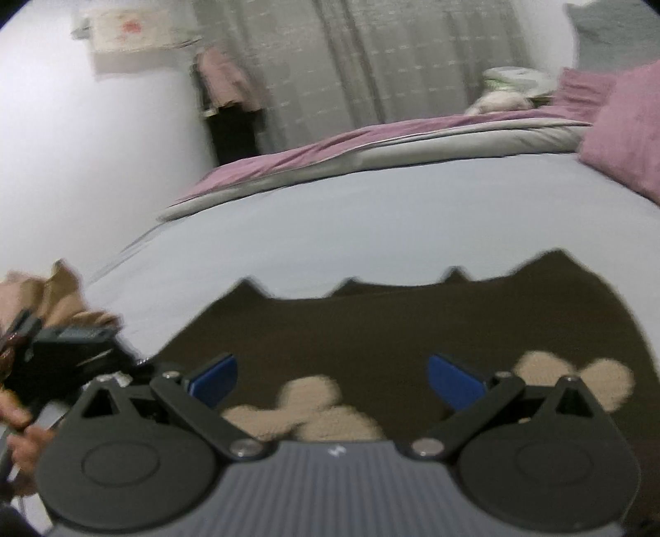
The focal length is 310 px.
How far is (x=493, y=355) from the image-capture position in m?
0.179

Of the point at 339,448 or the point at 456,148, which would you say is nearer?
the point at 339,448

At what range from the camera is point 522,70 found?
1214 millimetres

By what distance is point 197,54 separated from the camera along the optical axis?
6.272ft

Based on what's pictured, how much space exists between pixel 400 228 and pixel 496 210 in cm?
16.4

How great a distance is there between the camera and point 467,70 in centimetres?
163.7

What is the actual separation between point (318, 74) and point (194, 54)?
1.265 metres

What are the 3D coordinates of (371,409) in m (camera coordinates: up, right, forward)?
(-0.075, 0.021, 0.174)

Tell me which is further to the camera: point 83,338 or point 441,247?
point 441,247

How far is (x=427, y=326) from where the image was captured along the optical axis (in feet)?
0.725

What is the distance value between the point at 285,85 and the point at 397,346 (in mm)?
2487

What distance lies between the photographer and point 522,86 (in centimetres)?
113.4

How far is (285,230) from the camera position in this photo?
0.618 m

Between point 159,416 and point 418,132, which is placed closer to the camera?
point 159,416

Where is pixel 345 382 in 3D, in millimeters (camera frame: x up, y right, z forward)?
(-66, 6, 200)

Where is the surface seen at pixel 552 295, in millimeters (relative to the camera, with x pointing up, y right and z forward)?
(-8, 160, 186)

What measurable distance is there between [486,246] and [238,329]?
1.026ft

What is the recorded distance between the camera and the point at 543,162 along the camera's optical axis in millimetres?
603

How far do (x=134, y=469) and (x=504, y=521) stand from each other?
0.222ft

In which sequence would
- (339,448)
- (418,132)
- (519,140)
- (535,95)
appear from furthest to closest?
(535,95) > (418,132) > (519,140) > (339,448)

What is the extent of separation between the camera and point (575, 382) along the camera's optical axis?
71 millimetres

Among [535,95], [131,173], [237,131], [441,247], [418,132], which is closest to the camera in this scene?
[441,247]

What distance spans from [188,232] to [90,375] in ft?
2.674
